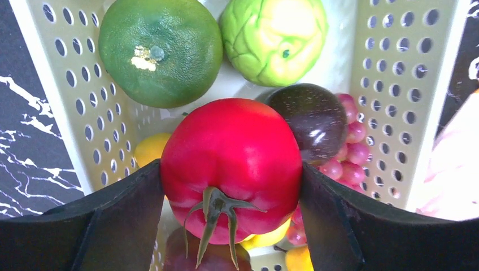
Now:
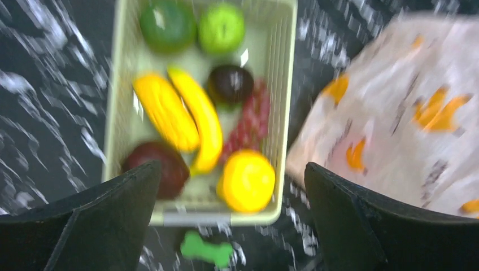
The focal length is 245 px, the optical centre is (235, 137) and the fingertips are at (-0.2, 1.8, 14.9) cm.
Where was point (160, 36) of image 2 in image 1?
[149, 89]
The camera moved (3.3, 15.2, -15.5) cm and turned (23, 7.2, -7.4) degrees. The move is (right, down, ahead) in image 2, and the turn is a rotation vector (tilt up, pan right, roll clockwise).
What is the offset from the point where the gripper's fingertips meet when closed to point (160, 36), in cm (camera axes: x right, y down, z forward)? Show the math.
Same point in image 1: (149, 89)
Lens distortion: small
Corrected for the turn = (149, 89) rotated by (-23, -7.2, 7.4) degrees = (114, 175)
Shift in y = 175 − 36 = 139 px
Pixels from centre = 175 − 137 = 38 px
Depth = (focal length × move down − pixels from centre × move ahead) / shift = (245 × 15.2 − 38 × (-15.5)) / 139 = (3724 − (-589)) / 139 = 4313 / 139 = 31.0 cm
Right of the camera ≈ -9.6 cm
Down from the camera ≈ -13.0 cm
From the fingertips = (right, down, depth) − fingertips = (-9.6, -13.0, 31.0) − (-0.2, 1.8, 14.9) = (-9.4, -14.8, 16.1) cm
Would the fingertips close on that exact spot? no
